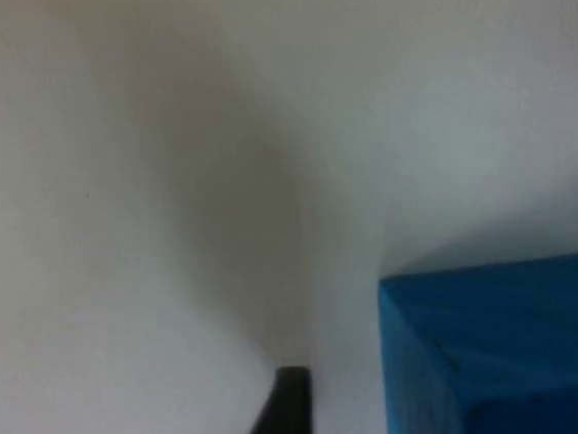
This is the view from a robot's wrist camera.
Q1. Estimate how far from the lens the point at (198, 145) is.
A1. 120 millimeters.

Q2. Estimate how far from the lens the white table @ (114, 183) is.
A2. 121 millimeters.

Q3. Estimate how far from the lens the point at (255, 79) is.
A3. 118 millimeters.

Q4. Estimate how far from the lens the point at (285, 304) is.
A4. 127 millimeters.

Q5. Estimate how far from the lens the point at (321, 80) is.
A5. 119 millimeters.

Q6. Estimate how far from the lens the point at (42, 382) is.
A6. 127 millimeters.

